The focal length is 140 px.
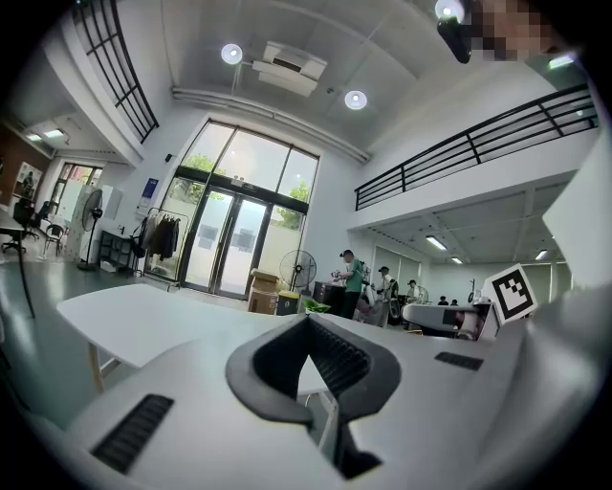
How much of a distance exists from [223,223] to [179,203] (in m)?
1.212

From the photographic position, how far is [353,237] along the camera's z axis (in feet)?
12.887

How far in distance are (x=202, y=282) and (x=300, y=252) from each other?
7.849ft

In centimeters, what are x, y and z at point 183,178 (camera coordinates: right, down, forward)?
(-298.4, -160.5, 269.8)

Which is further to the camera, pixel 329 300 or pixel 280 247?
pixel 280 247

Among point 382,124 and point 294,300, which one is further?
point 382,124

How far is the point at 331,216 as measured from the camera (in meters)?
3.733

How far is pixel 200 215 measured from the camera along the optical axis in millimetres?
2854

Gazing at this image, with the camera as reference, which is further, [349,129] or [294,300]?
[349,129]

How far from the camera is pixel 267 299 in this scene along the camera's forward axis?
8.095 ft

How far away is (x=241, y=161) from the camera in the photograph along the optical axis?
10.746 feet

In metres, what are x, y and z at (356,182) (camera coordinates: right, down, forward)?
(1.561, -1.945, 4.177)

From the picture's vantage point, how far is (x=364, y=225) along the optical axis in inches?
133.14

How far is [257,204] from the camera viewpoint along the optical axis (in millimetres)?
3371

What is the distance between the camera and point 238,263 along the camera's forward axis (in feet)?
10.209

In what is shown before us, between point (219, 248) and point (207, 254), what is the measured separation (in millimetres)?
317

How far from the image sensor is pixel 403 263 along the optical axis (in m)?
4.869

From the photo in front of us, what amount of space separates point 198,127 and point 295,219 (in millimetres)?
3655

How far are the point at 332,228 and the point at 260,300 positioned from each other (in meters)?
2.442

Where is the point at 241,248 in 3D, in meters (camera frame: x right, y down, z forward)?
(-1.489, 0.089, 3.162)

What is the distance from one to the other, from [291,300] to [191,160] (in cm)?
413.7
